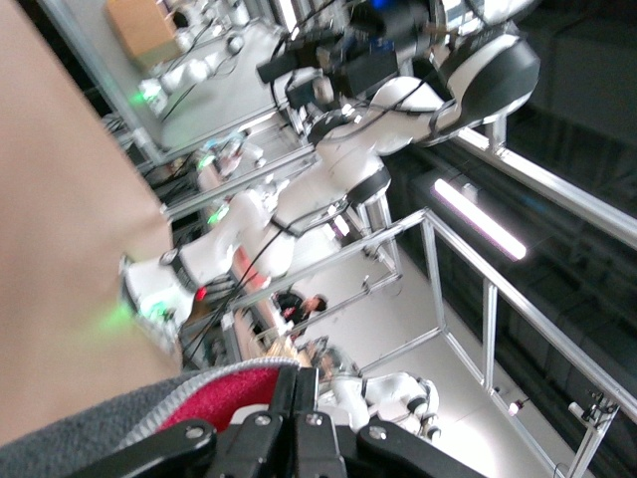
Pixel [60, 299] from the towel at [150, 422], distance, in cm? No need to be exact.
approx. 69 cm
Does pixel [598, 407] or the towel at [150, 422] sit farther from the camera?
pixel [598, 407]
Give me the depth of pixel [86, 124]. Use cm. No need to be exact.
approx. 122 cm
How far from pixel [86, 124] is pixel [191, 85], in cm? No need to be exact.
approx. 150 cm
Quick one: depth of pixel [191, 85], in cm? No need to be exact.
approx. 255 cm
Estimate how far from the lens pixel [60, 299] is. Use cm. No need to be exact.
approx. 68 cm
Depth estimate for pixel [490, 80], please. Use cm. No need to be exact.
approx. 50 cm
From where the camera stands, is pixel [190, 81] or pixel [81, 417] closer?
pixel [81, 417]
